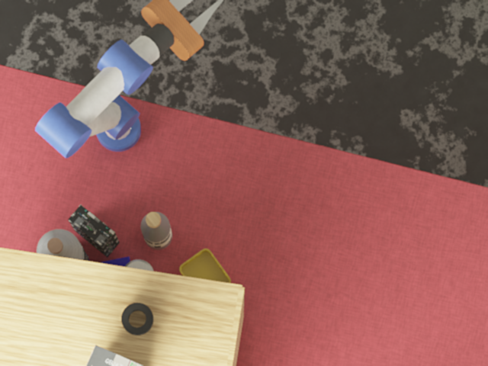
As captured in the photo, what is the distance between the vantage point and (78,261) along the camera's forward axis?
10.704 ft

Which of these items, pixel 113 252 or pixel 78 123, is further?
pixel 113 252

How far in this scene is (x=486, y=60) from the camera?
4680 millimetres

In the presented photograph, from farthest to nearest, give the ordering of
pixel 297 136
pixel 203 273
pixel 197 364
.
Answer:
pixel 297 136, pixel 203 273, pixel 197 364

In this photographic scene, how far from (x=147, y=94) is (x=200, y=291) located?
1.481 m

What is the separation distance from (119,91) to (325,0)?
1.348m

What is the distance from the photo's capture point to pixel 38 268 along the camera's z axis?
10.697 ft

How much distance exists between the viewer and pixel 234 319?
10.646 feet

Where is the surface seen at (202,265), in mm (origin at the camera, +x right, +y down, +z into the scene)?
(-88, 176, 3803)

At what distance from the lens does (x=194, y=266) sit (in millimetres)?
3803

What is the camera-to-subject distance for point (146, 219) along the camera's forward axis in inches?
141.33

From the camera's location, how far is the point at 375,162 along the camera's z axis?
12.621ft

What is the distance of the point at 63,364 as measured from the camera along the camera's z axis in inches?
127.15

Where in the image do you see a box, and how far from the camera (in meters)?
(94, 230), 3.659 meters

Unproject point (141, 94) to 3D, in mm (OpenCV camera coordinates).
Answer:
(-267, -231, 4661)

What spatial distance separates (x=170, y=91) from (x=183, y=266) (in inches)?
37.76

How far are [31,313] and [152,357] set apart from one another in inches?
9.17
